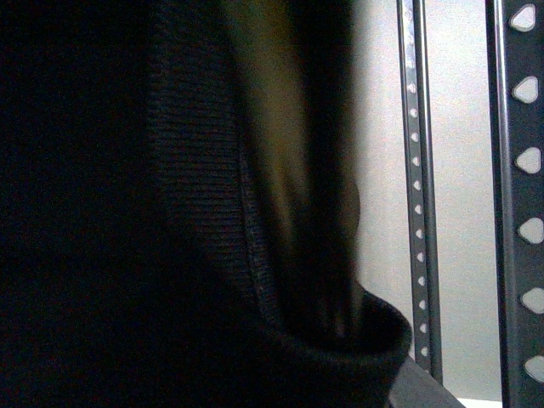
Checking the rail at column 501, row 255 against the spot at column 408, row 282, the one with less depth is the rail at column 501, row 255.
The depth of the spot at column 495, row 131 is 27 cm.
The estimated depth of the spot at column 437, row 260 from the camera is 72 cm.
